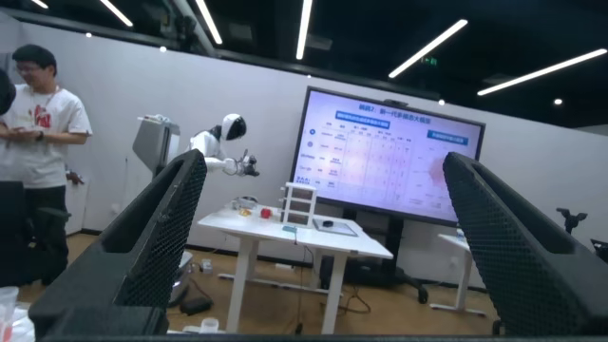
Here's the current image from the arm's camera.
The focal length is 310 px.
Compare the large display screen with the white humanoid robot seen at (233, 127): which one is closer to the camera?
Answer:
white humanoid robot
